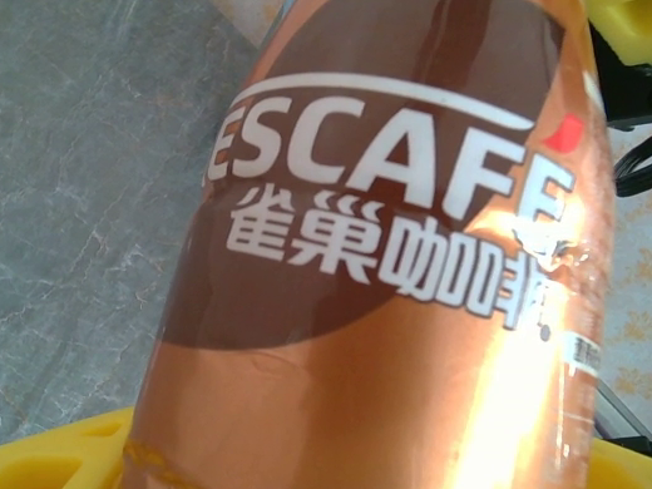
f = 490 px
The estimated distance from the surface at (312, 459) to the surface at (294, 25) is 5.3 centimeters.
Of the two, the surface at (68, 36) and the surface at (294, 25), the farther is the surface at (68, 36).
The Euclidean distance from the surface at (352, 276) to the surface at (68, 36) measures 50.4 centimeters.
Out of the surface at (38, 82) and the surface at (87, 316), the one further from the camera is the surface at (38, 82).
The distance of the surface at (38, 82) from the surface at (88, 488) is about 43.4 centimeters.
The depth of the surface at (88, 488) is 5.9 centimeters.
The surface at (352, 276) lies at roughly 5.2 centimeters from the camera.
From the look of it, the surface at (312, 459) is 4.8 centimeters from the camera.
